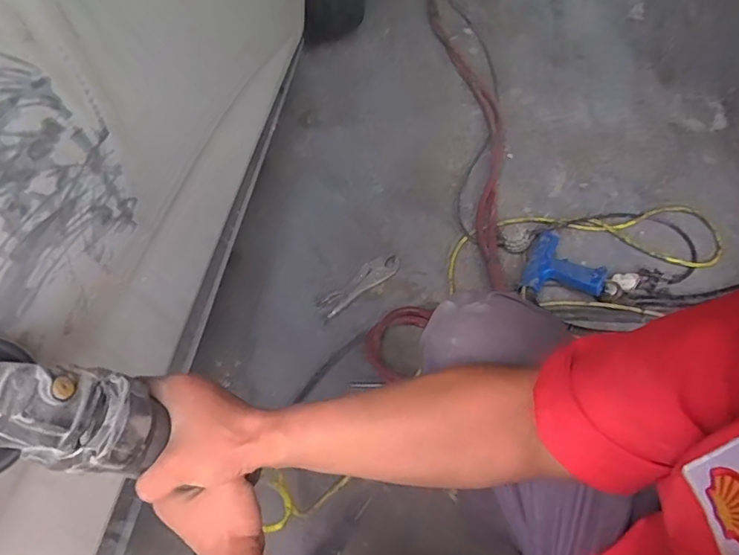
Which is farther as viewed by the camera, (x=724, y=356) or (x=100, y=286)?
(x=100, y=286)

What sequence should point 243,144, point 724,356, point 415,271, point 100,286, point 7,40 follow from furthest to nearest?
point 415,271, point 243,144, point 100,286, point 7,40, point 724,356

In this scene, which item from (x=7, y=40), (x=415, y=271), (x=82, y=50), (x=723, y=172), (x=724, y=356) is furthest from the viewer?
(x=723, y=172)

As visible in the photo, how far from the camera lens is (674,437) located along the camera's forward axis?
0.911 ft

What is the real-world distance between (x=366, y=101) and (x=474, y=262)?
0.57m

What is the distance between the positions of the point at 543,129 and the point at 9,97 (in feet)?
3.92

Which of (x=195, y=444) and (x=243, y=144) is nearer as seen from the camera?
(x=195, y=444)

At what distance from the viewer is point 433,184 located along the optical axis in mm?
1232

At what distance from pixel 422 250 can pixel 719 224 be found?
66.3cm

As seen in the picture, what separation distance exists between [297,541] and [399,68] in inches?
48.05

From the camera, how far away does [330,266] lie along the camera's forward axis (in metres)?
1.08

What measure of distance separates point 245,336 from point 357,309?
0.23 meters

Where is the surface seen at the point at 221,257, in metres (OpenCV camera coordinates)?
(-0.243, -0.033, 0.833)

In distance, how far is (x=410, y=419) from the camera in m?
0.39

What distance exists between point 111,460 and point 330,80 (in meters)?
1.21

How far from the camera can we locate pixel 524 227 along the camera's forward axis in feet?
3.58

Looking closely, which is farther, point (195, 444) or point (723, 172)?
point (723, 172)

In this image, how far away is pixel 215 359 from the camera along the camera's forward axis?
995 millimetres

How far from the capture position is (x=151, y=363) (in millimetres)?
588

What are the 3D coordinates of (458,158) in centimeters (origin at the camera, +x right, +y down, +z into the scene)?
(22.0, -29.5, 126.0)

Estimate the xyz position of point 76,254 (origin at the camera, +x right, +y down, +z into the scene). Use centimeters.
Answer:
(-26.3, -2.1, 45.8)

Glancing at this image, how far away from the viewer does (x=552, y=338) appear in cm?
44.5

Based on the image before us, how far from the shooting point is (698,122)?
1.32 metres
